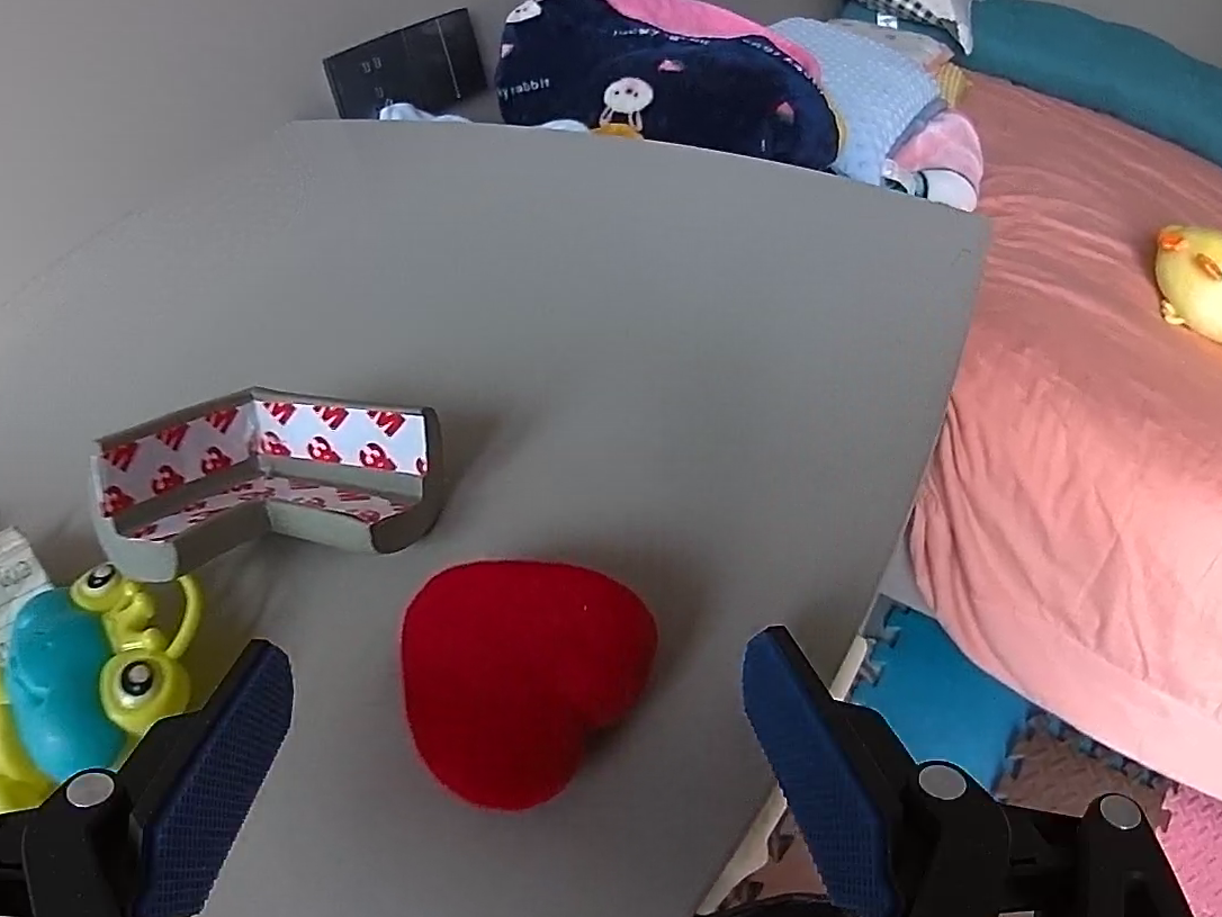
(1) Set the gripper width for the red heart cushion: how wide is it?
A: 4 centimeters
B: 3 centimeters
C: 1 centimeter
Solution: A
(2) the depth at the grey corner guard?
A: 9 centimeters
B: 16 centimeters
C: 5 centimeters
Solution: B
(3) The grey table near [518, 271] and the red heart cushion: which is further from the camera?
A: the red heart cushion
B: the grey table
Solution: B
